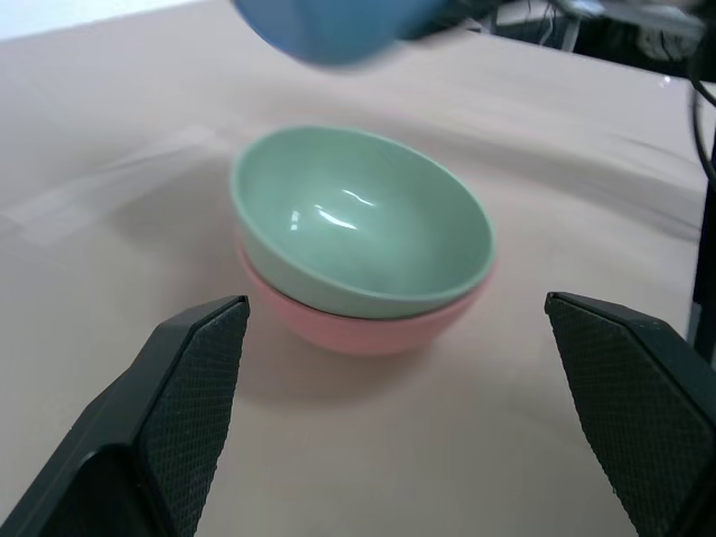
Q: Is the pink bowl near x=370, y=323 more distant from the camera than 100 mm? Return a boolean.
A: true
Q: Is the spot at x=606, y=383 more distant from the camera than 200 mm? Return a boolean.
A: false
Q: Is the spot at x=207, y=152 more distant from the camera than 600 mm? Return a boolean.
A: false
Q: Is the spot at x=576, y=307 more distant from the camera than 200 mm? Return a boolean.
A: false
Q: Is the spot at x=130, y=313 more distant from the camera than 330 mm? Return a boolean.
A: false
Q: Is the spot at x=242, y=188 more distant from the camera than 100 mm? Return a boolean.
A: true
